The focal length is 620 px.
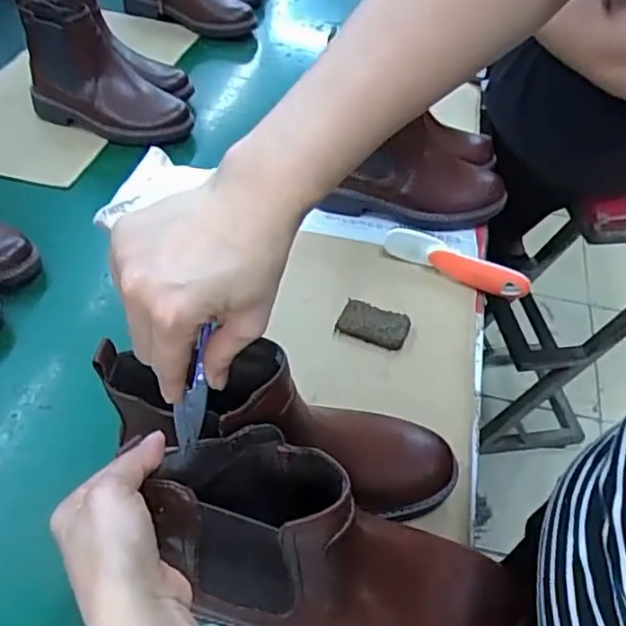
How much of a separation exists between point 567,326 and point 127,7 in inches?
53.61

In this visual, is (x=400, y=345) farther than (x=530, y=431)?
No

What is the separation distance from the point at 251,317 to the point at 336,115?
108 mm

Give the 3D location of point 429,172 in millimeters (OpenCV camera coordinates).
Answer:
(142, -169, 757)

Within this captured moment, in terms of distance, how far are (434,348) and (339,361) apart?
0.10 m

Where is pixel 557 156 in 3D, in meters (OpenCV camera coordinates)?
(0.347, -0.221, 0.888)

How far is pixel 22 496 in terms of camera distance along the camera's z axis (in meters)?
0.53

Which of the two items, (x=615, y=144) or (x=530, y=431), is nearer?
(x=615, y=144)

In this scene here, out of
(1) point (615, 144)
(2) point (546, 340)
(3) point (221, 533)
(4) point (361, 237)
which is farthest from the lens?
(2) point (546, 340)

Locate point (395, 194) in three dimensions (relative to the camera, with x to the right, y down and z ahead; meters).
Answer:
(0.099, -0.141, 0.745)

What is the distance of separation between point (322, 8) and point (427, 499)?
107.4cm

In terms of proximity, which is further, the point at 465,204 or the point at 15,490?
the point at 465,204

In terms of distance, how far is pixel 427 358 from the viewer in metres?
0.62

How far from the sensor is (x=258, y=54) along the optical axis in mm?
1103

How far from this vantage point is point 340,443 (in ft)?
1.54

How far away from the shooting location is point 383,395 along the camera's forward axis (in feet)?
1.94

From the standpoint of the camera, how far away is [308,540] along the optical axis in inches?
13.78

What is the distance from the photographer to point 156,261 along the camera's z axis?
0.29 m

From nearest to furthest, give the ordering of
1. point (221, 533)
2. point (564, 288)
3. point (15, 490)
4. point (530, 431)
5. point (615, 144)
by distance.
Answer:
1. point (221, 533)
2. point (15, 490)
3. point (615, 144)
4. point (530, 431)
5. point (564, 288)

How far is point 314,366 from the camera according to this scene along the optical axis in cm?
60.5

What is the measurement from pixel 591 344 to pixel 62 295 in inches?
36.54

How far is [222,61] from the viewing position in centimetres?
105.8

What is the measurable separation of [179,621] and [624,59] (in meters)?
0.71
